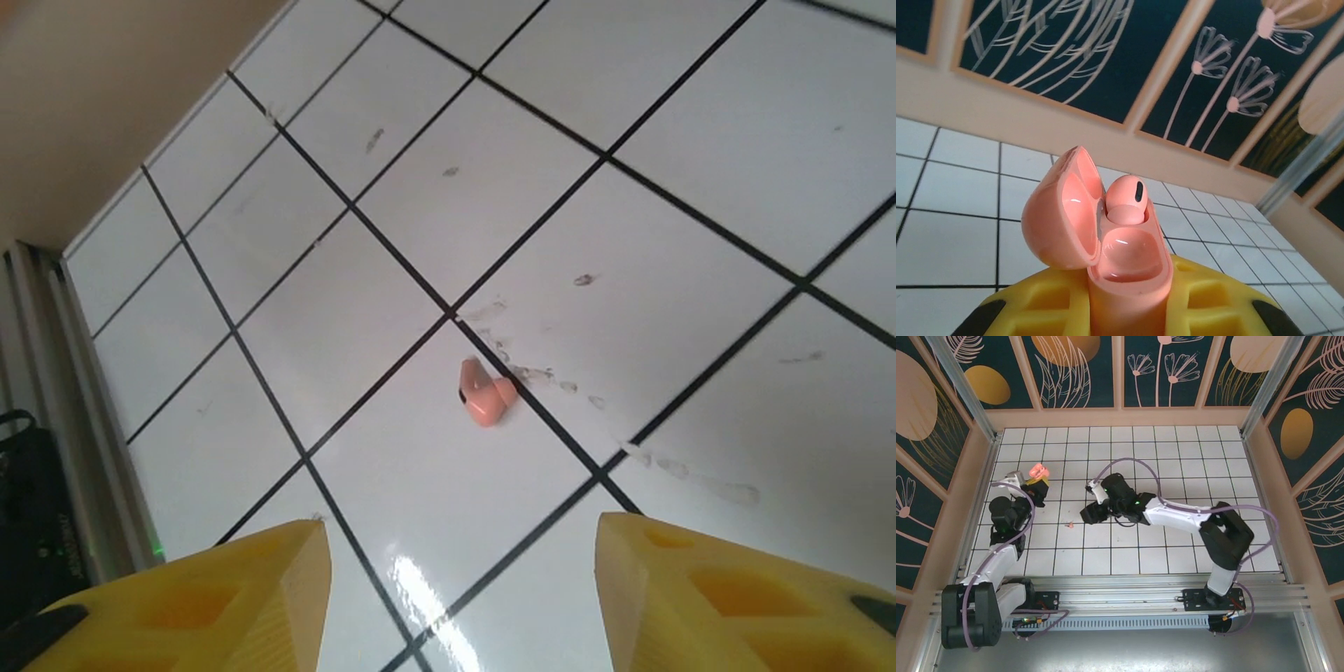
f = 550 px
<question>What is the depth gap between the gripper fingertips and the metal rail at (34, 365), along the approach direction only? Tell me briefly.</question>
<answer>29.3 cm ahead.</answer>
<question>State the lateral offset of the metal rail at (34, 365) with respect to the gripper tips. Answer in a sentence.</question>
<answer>It comes to 31.5 cm to the left.</answer>
